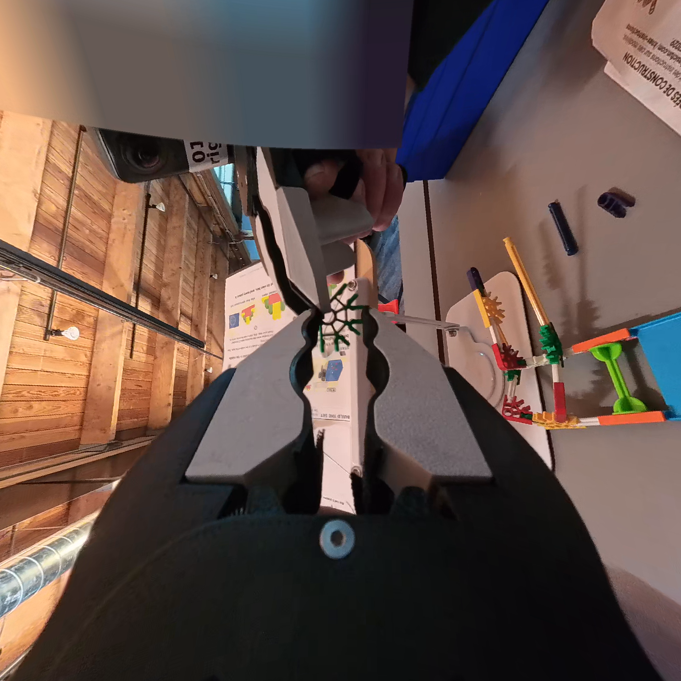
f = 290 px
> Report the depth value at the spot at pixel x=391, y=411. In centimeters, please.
8cm
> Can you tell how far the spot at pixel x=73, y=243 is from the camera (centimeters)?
292cm
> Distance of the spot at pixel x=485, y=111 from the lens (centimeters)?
36cm
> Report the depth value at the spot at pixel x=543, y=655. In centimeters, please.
4cm
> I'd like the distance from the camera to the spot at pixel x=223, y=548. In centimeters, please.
5cm
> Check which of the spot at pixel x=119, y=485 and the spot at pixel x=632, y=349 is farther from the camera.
The spot at pixel x=632, y=349
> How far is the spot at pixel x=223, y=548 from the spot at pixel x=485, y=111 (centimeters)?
50cm
